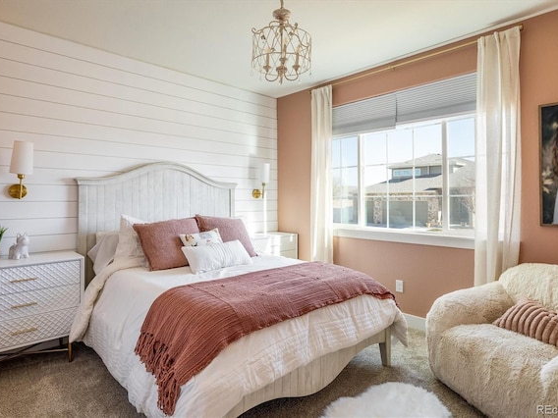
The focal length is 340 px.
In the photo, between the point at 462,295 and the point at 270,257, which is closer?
the point at 462,295

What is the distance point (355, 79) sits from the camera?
360cm

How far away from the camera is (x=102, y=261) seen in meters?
2.77

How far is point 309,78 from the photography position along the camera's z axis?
3746mm

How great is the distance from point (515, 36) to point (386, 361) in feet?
8.46

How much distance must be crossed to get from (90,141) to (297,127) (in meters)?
2.28

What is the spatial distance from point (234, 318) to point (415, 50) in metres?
2.85

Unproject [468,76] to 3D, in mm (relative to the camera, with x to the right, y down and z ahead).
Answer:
(1593, -1121, 2813)

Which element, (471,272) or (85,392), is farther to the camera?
(471,272)

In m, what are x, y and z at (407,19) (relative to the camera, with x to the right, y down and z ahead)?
(0.96, -1.43, 2.52)

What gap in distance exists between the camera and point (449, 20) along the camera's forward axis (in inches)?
99.7

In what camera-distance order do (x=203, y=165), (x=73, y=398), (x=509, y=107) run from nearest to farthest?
(x=73, y=398), (x=509, y=107), (x=203, y=165)

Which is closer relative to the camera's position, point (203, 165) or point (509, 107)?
point (509, 107)

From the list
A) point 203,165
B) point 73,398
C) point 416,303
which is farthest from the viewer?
point 203,165

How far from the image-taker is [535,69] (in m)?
2.45

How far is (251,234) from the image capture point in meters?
4.15

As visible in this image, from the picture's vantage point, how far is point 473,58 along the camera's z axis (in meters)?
2.77

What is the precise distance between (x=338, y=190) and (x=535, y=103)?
1.96 meters

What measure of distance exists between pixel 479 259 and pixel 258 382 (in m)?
2.04

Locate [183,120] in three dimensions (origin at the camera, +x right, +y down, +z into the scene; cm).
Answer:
(-101, -94, 360)

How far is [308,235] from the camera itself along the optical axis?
4083mm

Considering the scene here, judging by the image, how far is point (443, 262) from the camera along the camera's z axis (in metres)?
2.97

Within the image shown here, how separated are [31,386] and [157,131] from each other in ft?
7.53
